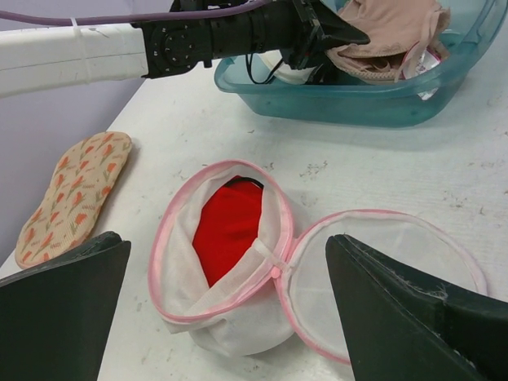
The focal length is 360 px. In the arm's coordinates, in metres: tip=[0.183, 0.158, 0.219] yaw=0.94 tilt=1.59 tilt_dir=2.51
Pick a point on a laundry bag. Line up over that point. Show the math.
Laundry bag: pixel (248, 302)
Going straight down, the gripper lands at: (356, 369)
Offset right in the picture ≈ -0.073 m
Offset up in the picture ≈ 0.054 m
Picture right, in the arm's axes = (cos(yaw), sin(yaw)) = (cos(0.94), sin(0.94)) = (0.590, 0.808)
Picture up, in the arm's axes = (-sin(yaw), cos(yaw)) = (-0.808, 0.590)
Move = offset right × picture right + offset up × picture up = -0.073 × (0.590, 0.808) + 0.054 × (-0.808, 0.590) = (-0.087, -0.027) m
Target = tip + move = (0.183, 0.158) + (-0.087, -0.027) = (0.096, 0.131) m
Length of the move = √((-0.087)² + (-0.027)²) = 0.091 m
Lined up before moving (within 0.02 m)? 0.091 ≥ 0.02, so no
